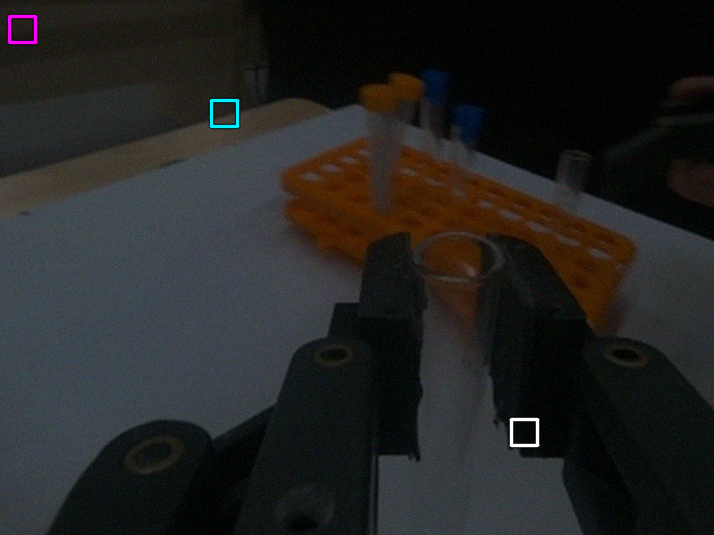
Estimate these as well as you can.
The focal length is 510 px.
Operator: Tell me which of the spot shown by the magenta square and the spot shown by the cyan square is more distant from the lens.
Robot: The spot shown by the cyan square
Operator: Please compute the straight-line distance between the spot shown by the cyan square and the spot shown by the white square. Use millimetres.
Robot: Around 2016 mm
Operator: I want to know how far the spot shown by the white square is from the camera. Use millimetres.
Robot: Around 81 mm
